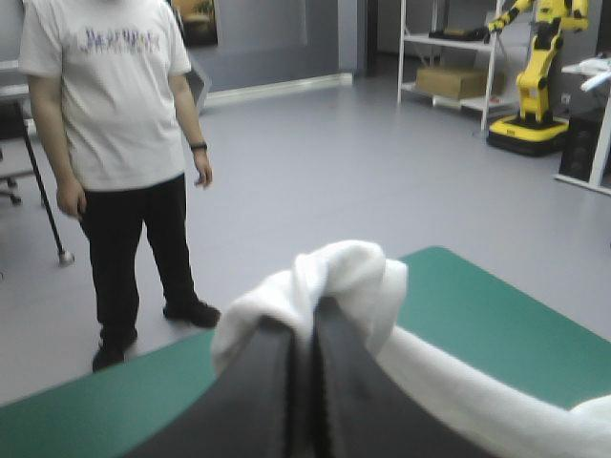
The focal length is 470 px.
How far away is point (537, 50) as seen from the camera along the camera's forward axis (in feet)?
11.925

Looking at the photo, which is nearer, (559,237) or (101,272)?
(101,272)

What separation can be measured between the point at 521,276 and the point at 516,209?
0.752 metres

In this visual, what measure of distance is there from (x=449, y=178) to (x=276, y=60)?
3.048 metres

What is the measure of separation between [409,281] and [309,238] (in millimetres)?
1710

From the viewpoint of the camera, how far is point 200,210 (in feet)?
10.272

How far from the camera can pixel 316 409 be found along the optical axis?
9.2 centimetres

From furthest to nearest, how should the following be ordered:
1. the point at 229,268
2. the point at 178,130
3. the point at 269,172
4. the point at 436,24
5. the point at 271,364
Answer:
the point at 436,24
the point at 269,172
the point at 229,268
the point at 178,130
the point at 271,364

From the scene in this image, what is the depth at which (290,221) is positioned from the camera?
2918 millimetres

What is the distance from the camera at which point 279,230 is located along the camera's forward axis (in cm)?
282.6

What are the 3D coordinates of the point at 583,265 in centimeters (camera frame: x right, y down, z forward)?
(139.9, 29.9, 236.9)

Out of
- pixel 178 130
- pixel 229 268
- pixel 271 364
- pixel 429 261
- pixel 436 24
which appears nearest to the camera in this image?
pixel 271 364

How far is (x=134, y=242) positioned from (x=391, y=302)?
178.1 cm

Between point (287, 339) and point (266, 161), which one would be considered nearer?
point (287, 339)

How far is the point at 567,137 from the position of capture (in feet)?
10.960

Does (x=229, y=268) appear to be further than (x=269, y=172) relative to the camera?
No

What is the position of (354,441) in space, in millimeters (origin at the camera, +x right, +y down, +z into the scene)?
(7, 30, 61)

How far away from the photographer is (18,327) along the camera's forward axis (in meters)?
2.169

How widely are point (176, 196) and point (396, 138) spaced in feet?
9.353

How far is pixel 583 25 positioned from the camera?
3371mm

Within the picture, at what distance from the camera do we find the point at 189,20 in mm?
5115

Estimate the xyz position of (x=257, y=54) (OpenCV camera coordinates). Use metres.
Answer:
(-0.521, -1.765, 5.530)

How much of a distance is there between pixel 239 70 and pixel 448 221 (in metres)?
3.559
